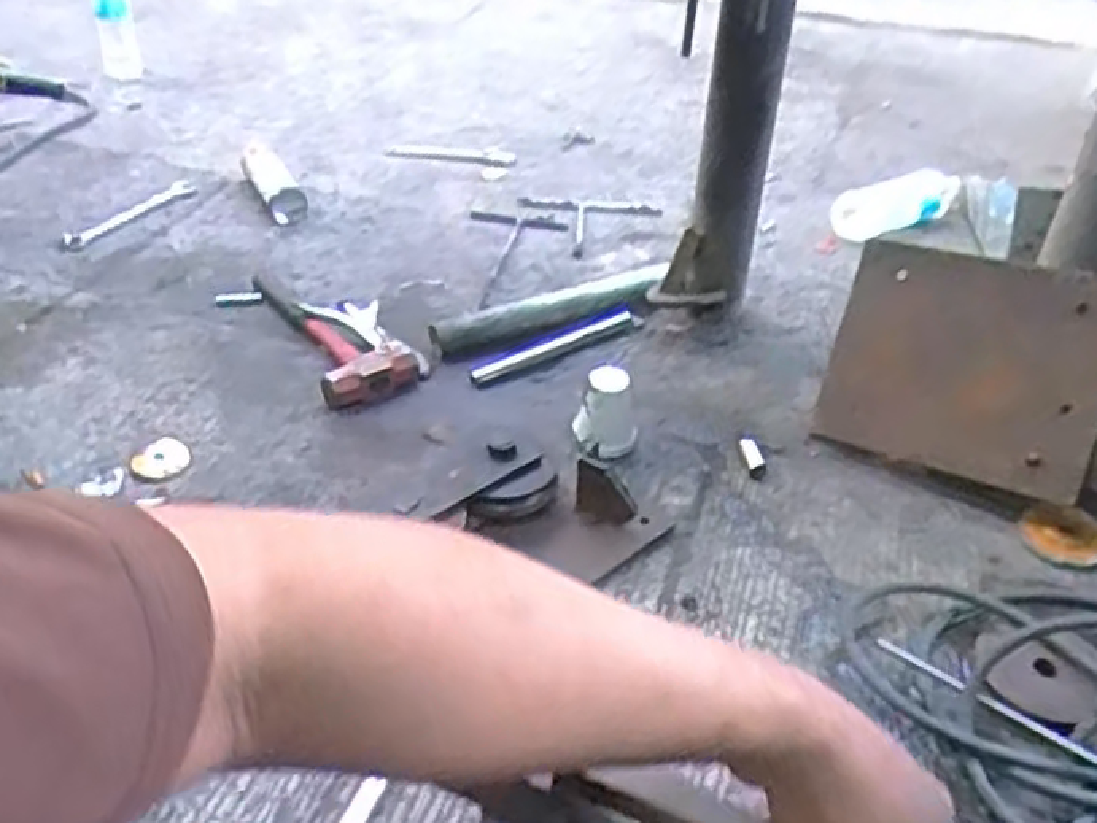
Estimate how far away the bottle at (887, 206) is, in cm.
178.2
